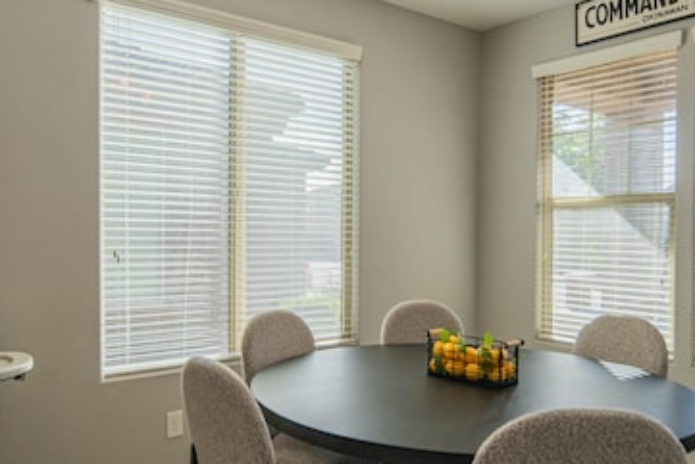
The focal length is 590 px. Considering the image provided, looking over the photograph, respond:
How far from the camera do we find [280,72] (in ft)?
11.1

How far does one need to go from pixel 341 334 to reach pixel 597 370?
5.88 ft

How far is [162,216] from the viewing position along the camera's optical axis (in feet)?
9.83

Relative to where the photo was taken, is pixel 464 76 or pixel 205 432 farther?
pixel 464 76

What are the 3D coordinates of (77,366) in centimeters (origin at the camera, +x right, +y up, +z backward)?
(-120, -61, -276)

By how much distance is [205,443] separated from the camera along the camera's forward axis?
1.51 meters

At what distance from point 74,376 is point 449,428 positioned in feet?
6.36

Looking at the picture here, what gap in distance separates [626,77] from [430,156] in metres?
1.31

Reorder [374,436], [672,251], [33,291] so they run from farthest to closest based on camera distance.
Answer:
[672,251] → [33,291] → [374,436]

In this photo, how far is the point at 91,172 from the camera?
9.14ft

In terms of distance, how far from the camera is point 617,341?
7.94 feet

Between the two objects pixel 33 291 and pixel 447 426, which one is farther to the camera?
pixel 33 291

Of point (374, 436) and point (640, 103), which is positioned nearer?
point (374, 436)

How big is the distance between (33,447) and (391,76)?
2789 mm

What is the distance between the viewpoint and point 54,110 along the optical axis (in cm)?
271

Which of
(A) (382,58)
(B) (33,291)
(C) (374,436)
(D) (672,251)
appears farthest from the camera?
(A) (382,58)

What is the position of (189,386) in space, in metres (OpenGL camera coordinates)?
(-0.39, -0.38, -1.51)

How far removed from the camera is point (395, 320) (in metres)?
2.91

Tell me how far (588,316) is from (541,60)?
1706mm

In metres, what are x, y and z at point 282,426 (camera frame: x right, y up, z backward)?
(-0.17, -0.52, -1.60)

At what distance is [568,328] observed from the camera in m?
3.76

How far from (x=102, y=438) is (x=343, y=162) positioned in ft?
6.38

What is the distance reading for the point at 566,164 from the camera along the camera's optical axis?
3774 mm
